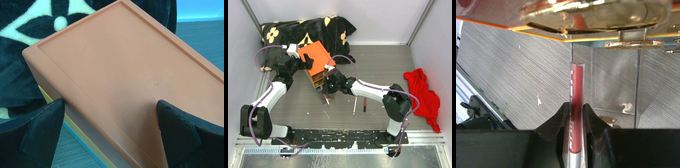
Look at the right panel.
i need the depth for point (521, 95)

Roughly 33.8 cm

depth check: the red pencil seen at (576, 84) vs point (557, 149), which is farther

The red pencil seen at (576, 84)

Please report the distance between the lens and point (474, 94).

Roughly 43.8 cm

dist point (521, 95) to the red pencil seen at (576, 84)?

Roughly 24.4 cm

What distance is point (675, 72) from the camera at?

Roughly 18.0 cm

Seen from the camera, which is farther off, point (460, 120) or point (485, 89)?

Point (460, 120)

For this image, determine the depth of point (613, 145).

Roughly 3.2 cm

